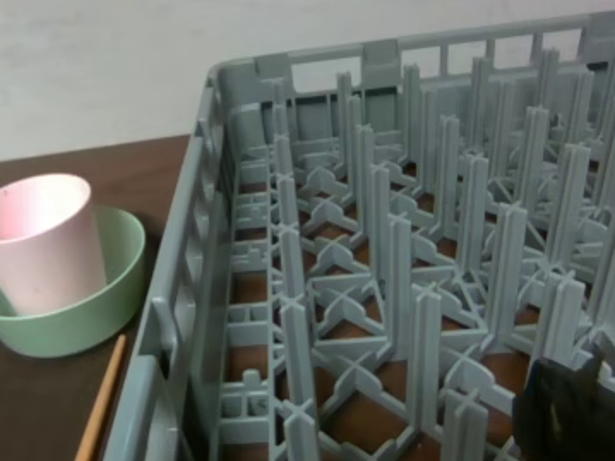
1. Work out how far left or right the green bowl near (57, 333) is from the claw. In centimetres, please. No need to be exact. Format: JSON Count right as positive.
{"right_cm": -10}
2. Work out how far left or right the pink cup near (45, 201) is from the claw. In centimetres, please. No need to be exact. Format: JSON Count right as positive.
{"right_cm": -12}
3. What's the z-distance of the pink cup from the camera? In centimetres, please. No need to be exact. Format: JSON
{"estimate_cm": 35}
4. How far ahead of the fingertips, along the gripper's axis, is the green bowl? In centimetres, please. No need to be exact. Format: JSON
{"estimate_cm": 19}
